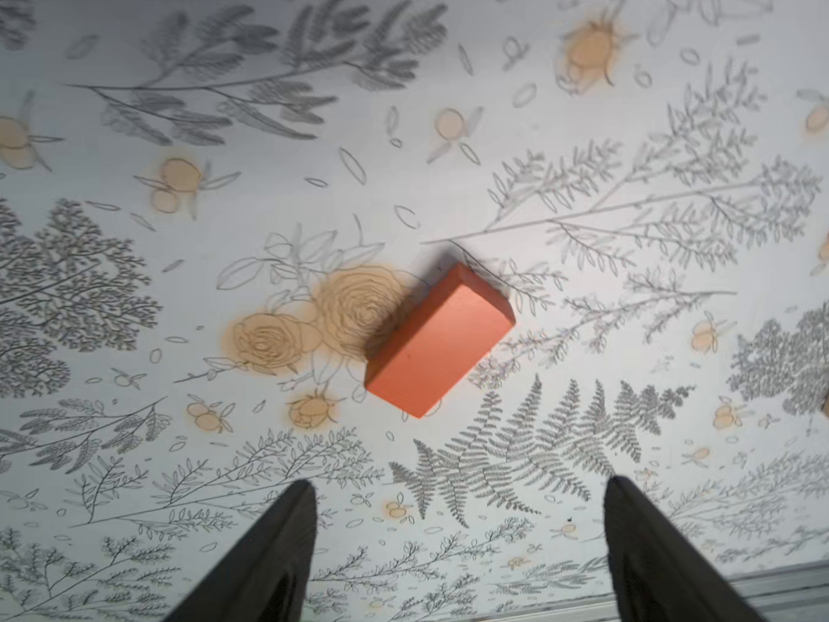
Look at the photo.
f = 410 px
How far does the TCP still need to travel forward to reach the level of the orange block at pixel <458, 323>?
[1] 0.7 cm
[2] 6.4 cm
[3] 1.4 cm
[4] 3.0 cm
2

